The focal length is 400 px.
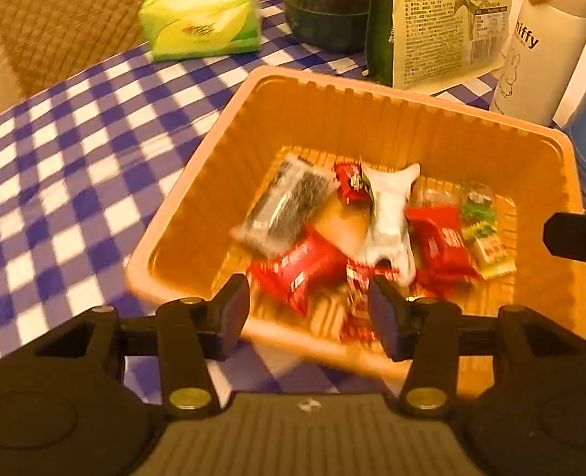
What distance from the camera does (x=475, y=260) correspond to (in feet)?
0.94

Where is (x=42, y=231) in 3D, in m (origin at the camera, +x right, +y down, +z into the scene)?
(-0.223, 0.001, 0.311)

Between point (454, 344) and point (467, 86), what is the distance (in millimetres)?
400

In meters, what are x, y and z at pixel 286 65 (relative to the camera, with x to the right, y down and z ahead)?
(-0.008, -0.189, 0.415)

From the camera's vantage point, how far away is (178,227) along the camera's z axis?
24.7 cm

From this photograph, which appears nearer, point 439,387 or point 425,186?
point 439,387

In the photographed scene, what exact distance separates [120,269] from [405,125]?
0.826 feet

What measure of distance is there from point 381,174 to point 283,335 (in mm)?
169

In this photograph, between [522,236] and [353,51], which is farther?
[353,51]

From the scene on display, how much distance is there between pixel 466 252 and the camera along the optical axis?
0.26m

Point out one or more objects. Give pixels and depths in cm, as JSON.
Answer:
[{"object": "white pouch", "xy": [390, 216], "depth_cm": 28.1}, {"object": "white flask", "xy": [546, 27], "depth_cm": 24.7}, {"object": "orange tray", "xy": [265, 125], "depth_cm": 32.5}, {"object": "green tissue pack", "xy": [201, 14], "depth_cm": 38.0}, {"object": "dark seaweed pack", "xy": [284, 206], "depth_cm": 29.2}]

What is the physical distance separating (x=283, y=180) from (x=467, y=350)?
0.751 feet

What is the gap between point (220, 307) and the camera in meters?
0.11

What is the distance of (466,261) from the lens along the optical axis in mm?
260

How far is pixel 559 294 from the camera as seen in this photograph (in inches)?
8.56

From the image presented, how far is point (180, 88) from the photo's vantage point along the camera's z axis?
402 millimetres

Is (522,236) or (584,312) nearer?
(584,312)

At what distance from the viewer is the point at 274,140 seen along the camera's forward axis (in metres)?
0.34
